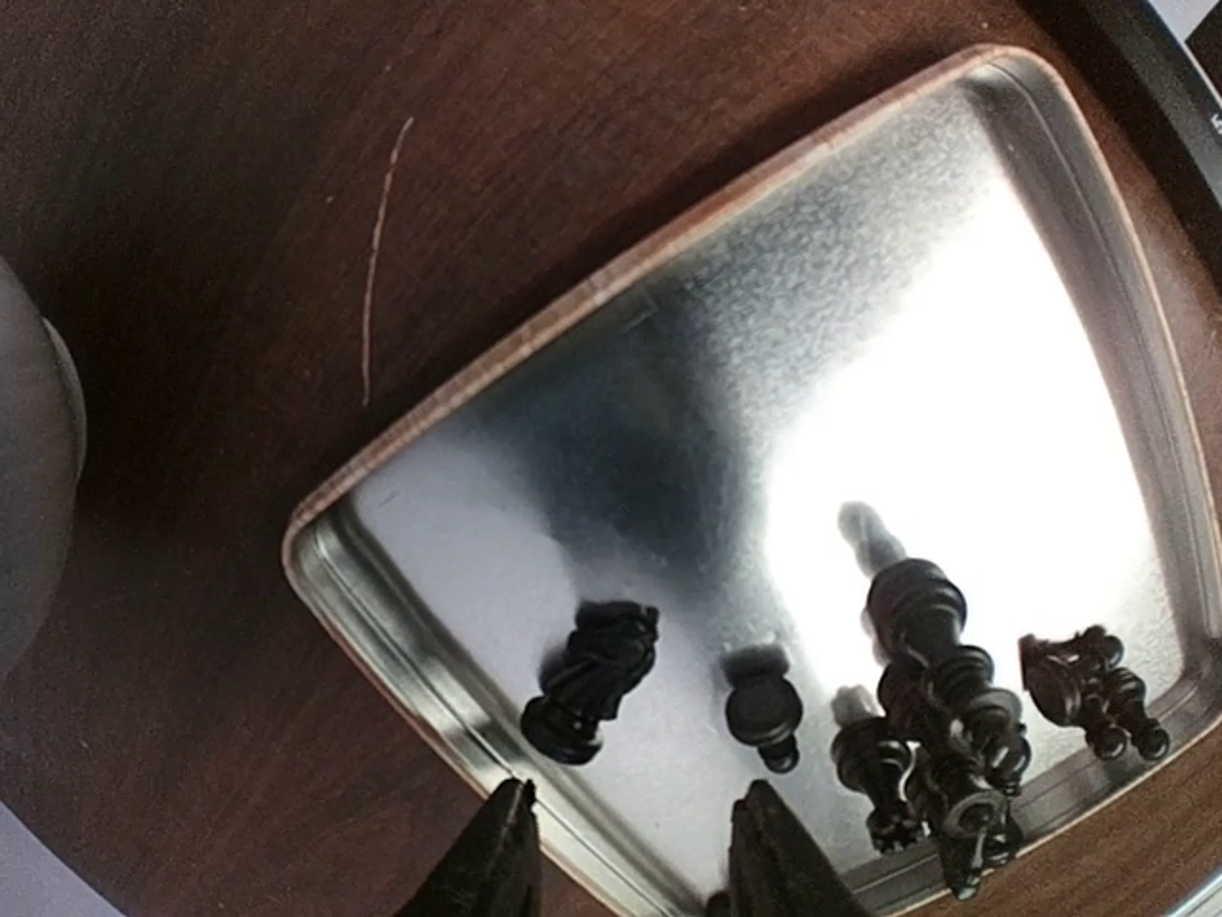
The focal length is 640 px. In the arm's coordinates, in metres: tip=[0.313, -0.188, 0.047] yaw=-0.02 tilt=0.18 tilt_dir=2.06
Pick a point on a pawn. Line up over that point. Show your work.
Pawn: at (762, 711)
Spot straight below the gripper: (651, 682)
Error right in the picture ≈ 0.023 m
Error up in the picture ≈ 0.000 m
Picture right, in the arm's axes = (cos(yaw), sin(yaw)) = (cos(-0.02), sin(-0.02)) = (1.000, -0.020)
Picture up, in the arm's axes = (-sin(yaw), cos(yaw)) = (0.020, 1.000)
Move = error right * picture right + error up * picture up = 0.023 * (1.000, -0.020) + 0.000 * (0.020, 1.000) = (0.023, 0.000) m
Target = tip + move = (0.313, -0.188) + (0.023, 0.000) = (0.336, -0.188) m
Length of the move = sqrt(0.023^2 + 0.000^2) = 0.023 m
Lined up to begin with (within 0.02 m)? 0.023 >= 0.02, so no
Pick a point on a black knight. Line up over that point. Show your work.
Black knight: at (598, 679)
Spot straight below the gripper: (651, 682)
Error right in the picture ≈ -0.009 m
Error up in the picture ≈ 0.006 m
Picture right, in the arm's axes = (cos(yaw), sin(yaw)) = (cos(-0.02), sin(-0.02)) = (1.000, -0.020)
Picture up, in the arm's axes = (-sin(yaw), cos(yaw)) = (0.020, 1.000)
Move = error right * picture right + error up * picture up = -0.009 * (1.000, -0.020) + 0.006 * (0.020, 1.000) = (-0.009, 0.006) m
Target = tip + move = (0.313, -0.188) + (-0.009, 0.006) = (0.304, -0.182) m
Length of the move = sqrt((-0.009)^2 + 0.006^2) = 0.011 m
Lined up to begin with (within 0.02 m)? 0.011 < 0.02, so yes
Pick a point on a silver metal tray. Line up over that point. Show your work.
Silver metal tray: at (573, 438)
Spot straight below the gripper: (651, 682)
Error right in the picture ≈ -0.014 m
Error up in the picture ≈ 0.052 m
Picture right, in the arm's axes = (cos(yaw), sin(yaw)) = (cos(-0.02), sin(-0.02)) = (1.000, -0.020)
Picture up, in the arm's axes = (-sin(yaw), cos(yaw)) = (0.020, 1.000)
Move = error right * picture right + error up * picture up = -0.014 * (1.000, -0.020) + 0.052 * (0.020, 1.000) = (-0.013, 0.052) m
Target = tip + move = (0.313, -0.188) + (-0.013, 0.052) = (0.300, -0.136) m
Length of the move = sqrt((-0.013)^2 + 0.052^2) = 0.054 m
Lined up to begin with (within 0.02 m)? 0.054 >= 0.02, so no
